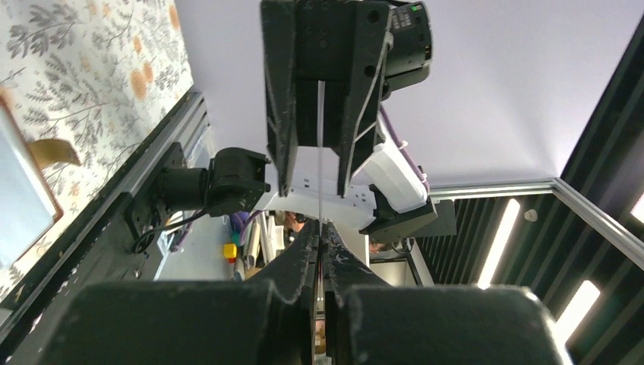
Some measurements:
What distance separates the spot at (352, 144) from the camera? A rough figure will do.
0.19 m.

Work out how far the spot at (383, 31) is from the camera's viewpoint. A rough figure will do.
0.20 m.

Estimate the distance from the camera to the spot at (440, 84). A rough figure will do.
0.74 m.

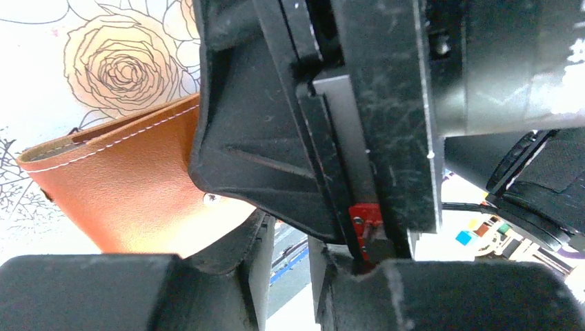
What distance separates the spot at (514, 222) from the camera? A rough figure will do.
0.22 m.

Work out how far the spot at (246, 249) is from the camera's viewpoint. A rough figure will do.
0.08 m.

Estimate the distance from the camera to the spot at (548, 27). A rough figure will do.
0.04 m.

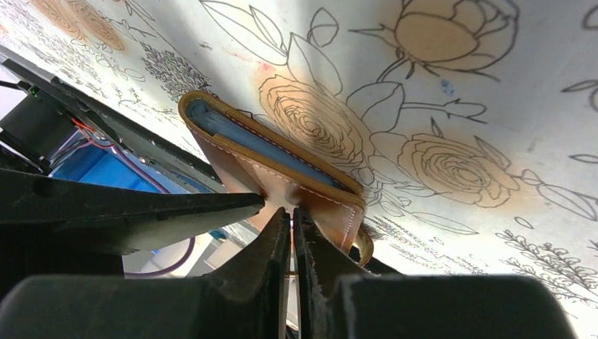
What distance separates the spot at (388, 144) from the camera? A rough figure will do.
0.09 m.

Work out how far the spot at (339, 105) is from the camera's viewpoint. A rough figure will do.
0.09 m.

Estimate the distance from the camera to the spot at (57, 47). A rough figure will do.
0.22 m.

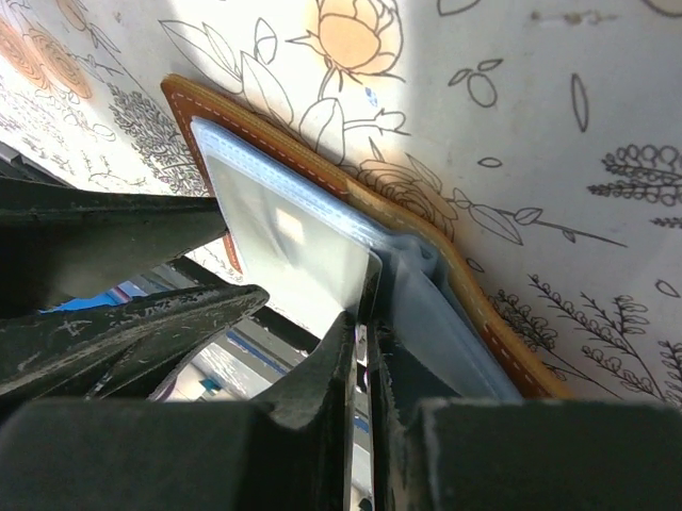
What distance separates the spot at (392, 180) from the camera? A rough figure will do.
0.10 m.

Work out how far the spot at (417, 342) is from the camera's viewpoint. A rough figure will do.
0.11 m.

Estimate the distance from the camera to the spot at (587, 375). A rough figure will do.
0.10 m.

